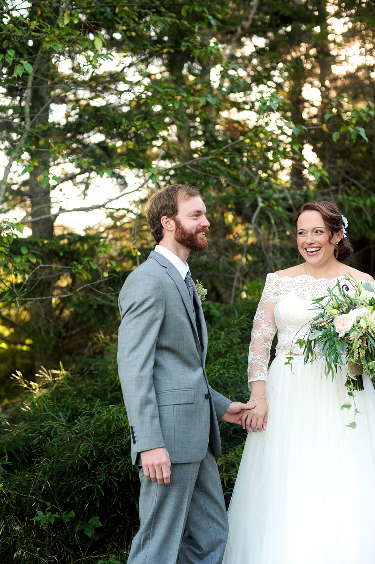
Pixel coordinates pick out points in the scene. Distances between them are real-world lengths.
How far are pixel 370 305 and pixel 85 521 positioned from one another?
2262mm

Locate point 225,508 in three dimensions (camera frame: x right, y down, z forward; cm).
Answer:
(20, 121, 257)

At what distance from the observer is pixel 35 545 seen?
9.95 feet

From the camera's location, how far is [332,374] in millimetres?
2377

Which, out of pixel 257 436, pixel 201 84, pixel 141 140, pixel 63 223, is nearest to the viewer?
pixel 257 436

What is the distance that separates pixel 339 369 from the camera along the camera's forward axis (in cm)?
273

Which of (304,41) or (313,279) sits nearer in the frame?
(313,279)

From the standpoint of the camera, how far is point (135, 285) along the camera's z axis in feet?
7.16

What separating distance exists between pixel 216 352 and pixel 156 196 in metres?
2.33

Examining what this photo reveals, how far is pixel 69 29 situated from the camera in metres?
3.74

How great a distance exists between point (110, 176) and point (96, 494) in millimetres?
3751

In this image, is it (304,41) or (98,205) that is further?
(304,41)

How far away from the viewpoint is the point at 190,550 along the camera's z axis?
251 cm

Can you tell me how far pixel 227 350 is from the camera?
15.1 feet

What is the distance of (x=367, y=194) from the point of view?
321 inches

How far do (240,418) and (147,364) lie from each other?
0.99m

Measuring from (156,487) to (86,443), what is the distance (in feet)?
4.14

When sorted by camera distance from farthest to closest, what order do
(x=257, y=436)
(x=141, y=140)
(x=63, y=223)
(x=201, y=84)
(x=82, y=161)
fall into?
(x=63, y=223) → (x=141, y=140) → (x=201, y=84) → (x=82, y=161) → (x=257, y=436)

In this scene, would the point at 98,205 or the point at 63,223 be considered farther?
the point at 63,223

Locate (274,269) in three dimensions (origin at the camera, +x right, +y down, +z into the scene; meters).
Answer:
(1.17, -0.16, 6.44)

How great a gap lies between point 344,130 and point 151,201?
2.64 meters

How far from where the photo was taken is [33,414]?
13.6ft

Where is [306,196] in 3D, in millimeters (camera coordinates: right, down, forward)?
(1659, -1197, 6711)
